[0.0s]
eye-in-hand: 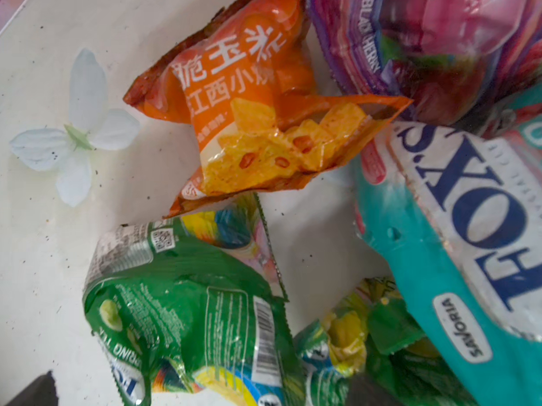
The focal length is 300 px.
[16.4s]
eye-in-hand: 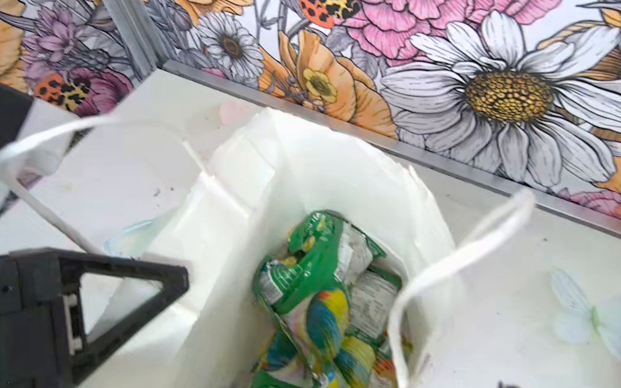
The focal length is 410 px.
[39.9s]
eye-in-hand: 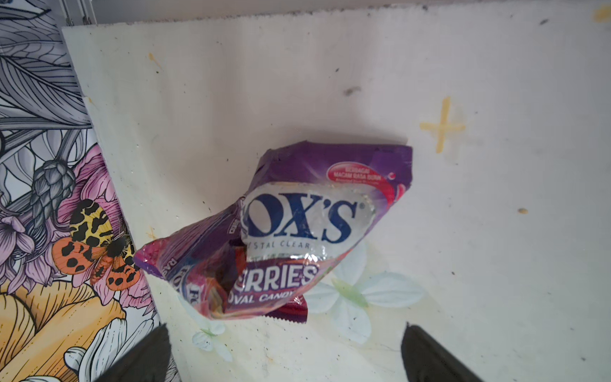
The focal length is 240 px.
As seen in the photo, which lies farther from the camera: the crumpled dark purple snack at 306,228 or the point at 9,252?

the point at 9,252

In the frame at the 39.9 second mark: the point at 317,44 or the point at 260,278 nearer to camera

the point at 260,278

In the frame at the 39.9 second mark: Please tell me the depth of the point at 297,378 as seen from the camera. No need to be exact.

26 cm

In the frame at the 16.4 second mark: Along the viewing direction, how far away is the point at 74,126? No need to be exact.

21 cm

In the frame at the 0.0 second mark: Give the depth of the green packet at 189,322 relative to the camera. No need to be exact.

15 cm

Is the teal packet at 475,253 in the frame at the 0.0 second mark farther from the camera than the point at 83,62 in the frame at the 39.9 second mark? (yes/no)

no

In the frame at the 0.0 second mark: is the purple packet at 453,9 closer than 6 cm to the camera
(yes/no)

no

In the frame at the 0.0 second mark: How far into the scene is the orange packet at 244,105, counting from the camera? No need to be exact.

13 cm

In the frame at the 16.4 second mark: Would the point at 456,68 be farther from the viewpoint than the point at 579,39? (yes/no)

yes

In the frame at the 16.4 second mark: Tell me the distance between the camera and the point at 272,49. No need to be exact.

64 cm

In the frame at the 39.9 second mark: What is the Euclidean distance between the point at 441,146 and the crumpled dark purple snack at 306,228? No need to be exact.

8 cm

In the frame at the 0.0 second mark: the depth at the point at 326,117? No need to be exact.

15 cm

